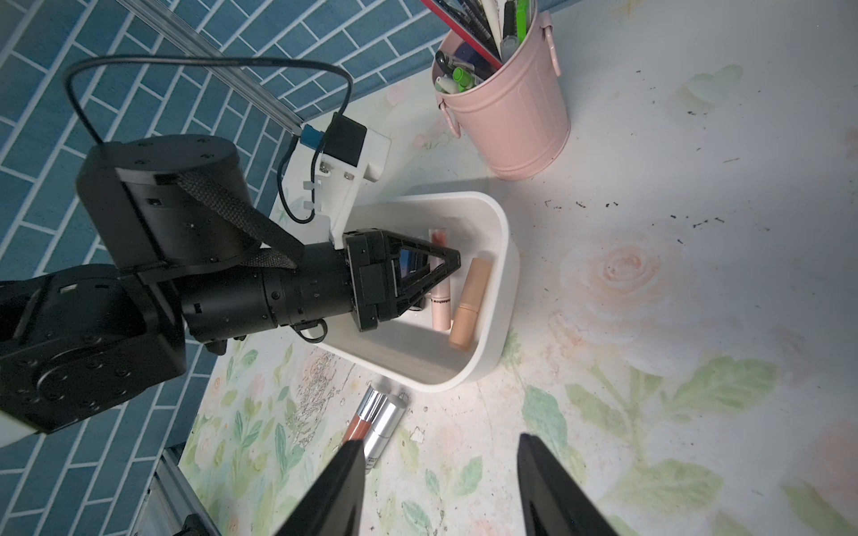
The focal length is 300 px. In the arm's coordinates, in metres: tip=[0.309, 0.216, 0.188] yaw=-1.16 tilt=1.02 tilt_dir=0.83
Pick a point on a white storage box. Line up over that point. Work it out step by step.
White storage box: at (415, 350)
Spot straight below the gripper: (567, 436)
Gap right in the image ≈ -0.146 m
Gap up in the image ≈ 0.076 m
Image right, in the arm's axes = (cos(yaw), sin(yaw)) = (cos(-1.16), sin(-1.16)) = (0.399, -0.917)
Image up, in the arm's axes = (-sin(yaw), cos(yaw)) = (0.917, 0.399)
Move = gap right × image right + gap up × image up = -0.146 × (0.399, -0.917) + 0.076 × (0.917, 0.399) = (0.011, 0.164) m
New position = tip + move = (0.309, 0.216) + (0.011, 0.164) = (0.320, 0.380) m
Distance to move = √(0.011² + 0.164²) = 0.164 m
Already lined up (within 0.02 m)? 0.164 ≥ 0.02, so no
